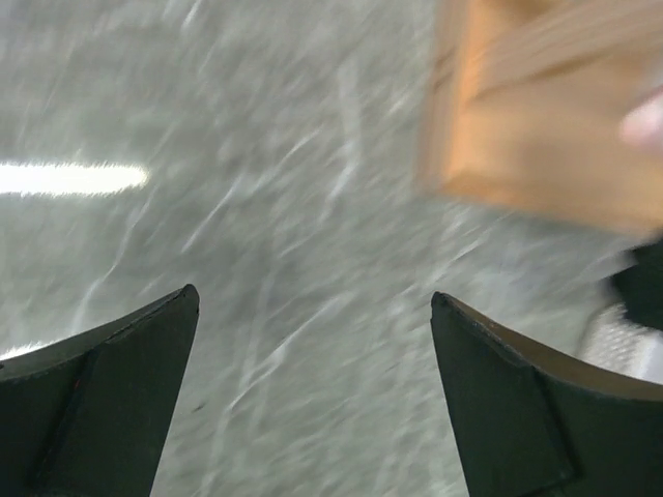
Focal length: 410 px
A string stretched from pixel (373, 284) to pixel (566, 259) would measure 313 mm.
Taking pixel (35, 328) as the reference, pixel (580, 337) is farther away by 293 mm.
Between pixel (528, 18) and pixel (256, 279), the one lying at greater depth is pixel (528, 18).
